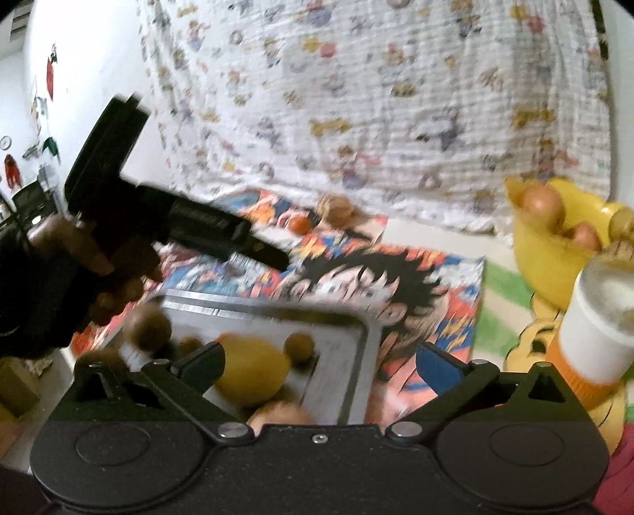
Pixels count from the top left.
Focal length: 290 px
Question: Q: distance between the spot at pixel (333, 283) and the spot at pixel (172, 56), in mm? A rough figure will do. Tell me briefly.
Answer: roughly 685 mm

Question: Tell me if the metal tray at (359, 328) is nearer to the camera than 580 mm. Reply YES or NO.
Answer: YES

Question: Which is nearer to the camera, would you say: the spot at pixel (335, 402) or the small brown fruit at (299, 347)? Tell me briefly.
Answer: Closer: the spot at pixel (335, 402)

Question: So how far away from us is the spot at pixel (345, 422) in this picture, in mm? A rough figure will do. Tell me briefly.
Answer: Its depth is about 193 mm.

